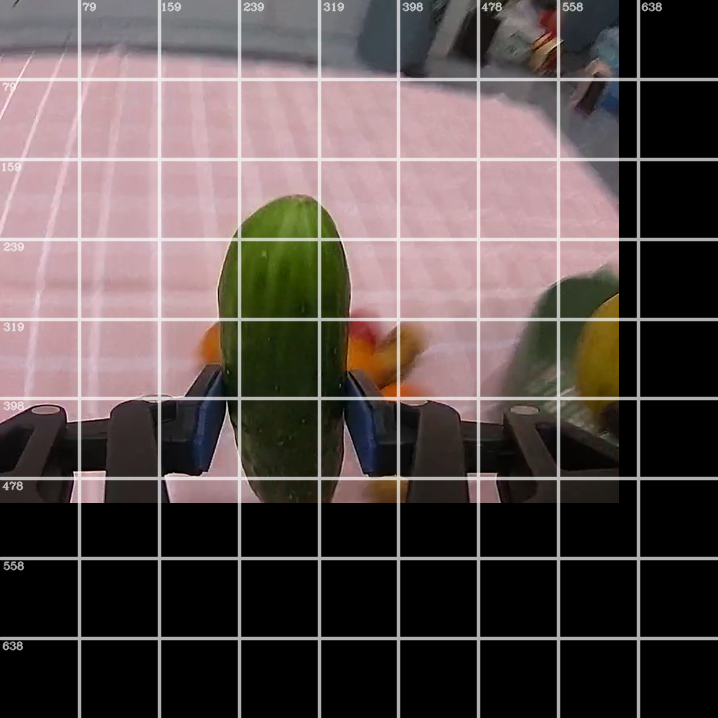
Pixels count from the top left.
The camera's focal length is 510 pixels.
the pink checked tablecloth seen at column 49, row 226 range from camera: 31.9 centimetres
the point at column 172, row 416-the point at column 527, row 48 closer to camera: the point at column 172, row 416
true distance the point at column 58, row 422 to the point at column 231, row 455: 17.8 centimetres
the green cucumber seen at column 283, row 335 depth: 11.2 centimetres
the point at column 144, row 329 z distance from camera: 28.6 centimetres
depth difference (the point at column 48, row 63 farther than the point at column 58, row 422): 37.8 centimetres
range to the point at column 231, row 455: 24.8 centimetres
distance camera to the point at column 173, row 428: 9.9 centimetres
